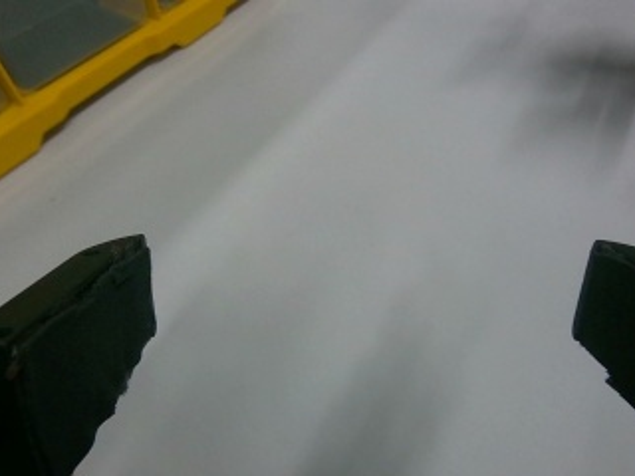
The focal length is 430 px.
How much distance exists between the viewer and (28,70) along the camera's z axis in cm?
26.1

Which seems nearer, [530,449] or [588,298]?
[588,298]

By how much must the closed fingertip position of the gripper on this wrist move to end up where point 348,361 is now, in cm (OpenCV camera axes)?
(0.3, 5.0, 8.8)

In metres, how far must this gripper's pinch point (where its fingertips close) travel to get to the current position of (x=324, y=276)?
0.115

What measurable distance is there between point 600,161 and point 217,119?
263mm

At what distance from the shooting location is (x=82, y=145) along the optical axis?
27.8cm

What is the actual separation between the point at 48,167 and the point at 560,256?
0.309 m

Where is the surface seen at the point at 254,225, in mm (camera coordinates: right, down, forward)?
(-35, -7, 246)

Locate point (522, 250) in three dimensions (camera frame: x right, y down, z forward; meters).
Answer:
(0.117, 0.007, 0.242)

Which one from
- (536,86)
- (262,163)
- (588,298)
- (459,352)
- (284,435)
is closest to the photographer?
(588,298)

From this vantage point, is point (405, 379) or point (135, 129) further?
point (135, 129)

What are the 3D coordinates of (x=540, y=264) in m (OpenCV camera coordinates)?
(0.125, 0.015, 0.237)

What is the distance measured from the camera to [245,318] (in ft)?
0.697

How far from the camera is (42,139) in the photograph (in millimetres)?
280

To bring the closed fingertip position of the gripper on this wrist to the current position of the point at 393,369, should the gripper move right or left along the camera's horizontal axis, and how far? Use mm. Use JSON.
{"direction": "right", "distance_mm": 24}

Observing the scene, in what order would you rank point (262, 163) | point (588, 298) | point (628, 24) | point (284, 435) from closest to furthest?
point (588, 298) < point (284, 435) < point (262, 163) < point (628, 24)

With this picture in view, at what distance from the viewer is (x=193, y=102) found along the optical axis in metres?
0.308

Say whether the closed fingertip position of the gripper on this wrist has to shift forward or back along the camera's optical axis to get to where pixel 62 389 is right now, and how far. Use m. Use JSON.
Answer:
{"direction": "back", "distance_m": 0.051}

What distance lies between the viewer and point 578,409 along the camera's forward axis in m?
0.192

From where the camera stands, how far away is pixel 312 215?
0.252 metres

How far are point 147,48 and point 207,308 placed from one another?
0.217 metres

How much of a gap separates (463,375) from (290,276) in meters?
0.097

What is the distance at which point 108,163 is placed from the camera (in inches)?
10.61

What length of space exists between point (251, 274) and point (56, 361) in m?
0.166

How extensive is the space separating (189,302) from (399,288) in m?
0.107

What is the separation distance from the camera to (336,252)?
23.7 cm

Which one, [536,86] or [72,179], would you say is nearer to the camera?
[72,179]
